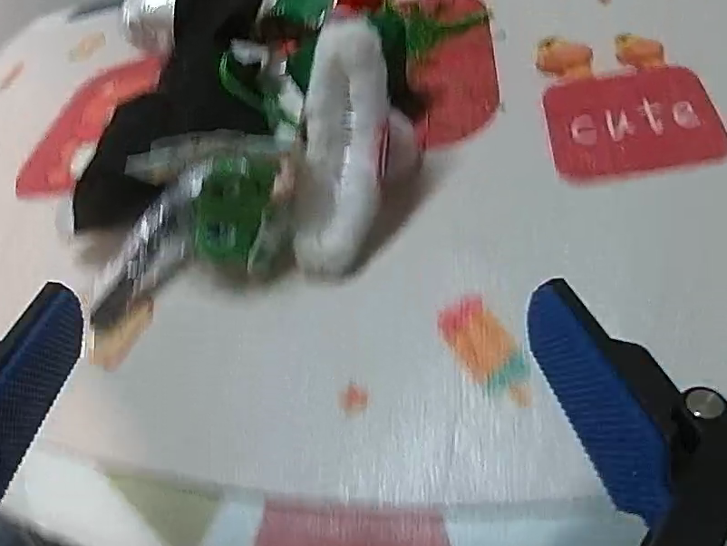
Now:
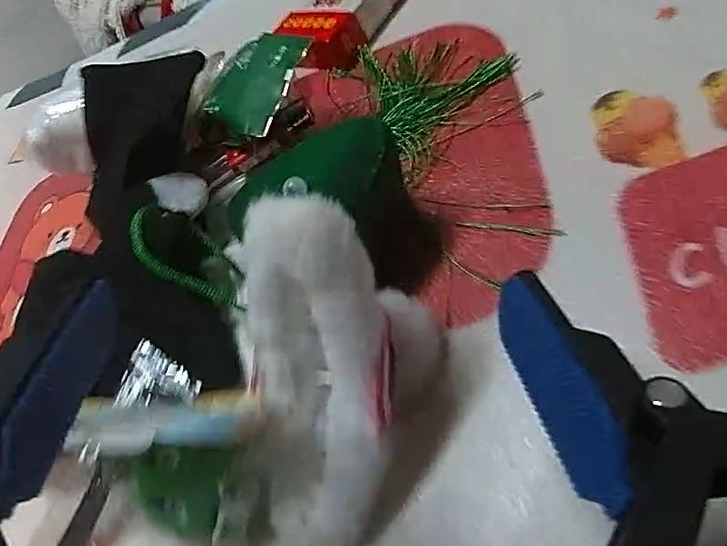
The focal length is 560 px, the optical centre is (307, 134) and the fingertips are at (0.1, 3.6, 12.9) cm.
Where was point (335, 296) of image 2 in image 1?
[367, 75]
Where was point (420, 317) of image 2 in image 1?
[408, 133]
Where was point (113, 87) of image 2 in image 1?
out of view
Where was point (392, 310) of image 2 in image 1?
[392, 123]
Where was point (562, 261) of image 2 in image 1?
[500, 122]
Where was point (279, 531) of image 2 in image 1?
[297, 253]
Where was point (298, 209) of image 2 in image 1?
[353, 26]
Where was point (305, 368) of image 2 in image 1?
[336, 132]
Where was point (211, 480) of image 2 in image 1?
[258, 208]
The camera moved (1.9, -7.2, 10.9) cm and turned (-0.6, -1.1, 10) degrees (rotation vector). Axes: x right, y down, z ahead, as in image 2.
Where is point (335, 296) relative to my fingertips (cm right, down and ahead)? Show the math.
In image 1: (367, 75)
Lens distortion: small
Corrected for the turn = (367, 75) rotated by (0.6, 1.1, -10) degrees = (366, 58)
Parallax in y = 58 − 296 = -238 px
Pixels from centre = 58 − 134 = -76 px
Depth = (focal length × move down − pixels from centre × move ahead) / parallax = (560 × (-7.2) − (-76) × 10.9) / (-238) = (-4032 − (-828.4)) / (-238) = -3203.6 / (-238) = 13.5 cm
Right of the camera = (x − centre x) × depth / focal length = (335 − 307) × 13.5 / 560 = 0.7 cm
Down from the camera = (y − centre y) × depth / focal length = (296 − 134) × 13.5 / 560 = 3.9 cm
Offset = (right, down, depth) − fingertips = (0.7, 3.9, 13.5) − (0.1, 3.6, 12.9) = (0.6, 0.3, 0.6) cm
Between the fingers? yes
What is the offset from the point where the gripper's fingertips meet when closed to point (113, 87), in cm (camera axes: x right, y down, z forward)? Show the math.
In image 1: out of view, so can't triangulate
Depth ≈ 28.6 cm
Right of the camera ≈ -10.3 cm
Down from the camera ≈ -2.5 cm
Offset = (right, down, depth) − fingertips = (-10.3, -2.5, 28.6) − (0.1, 3.6, 12.9) = (-10.4, -6.1, 15.7) cm
Between the fingers? no
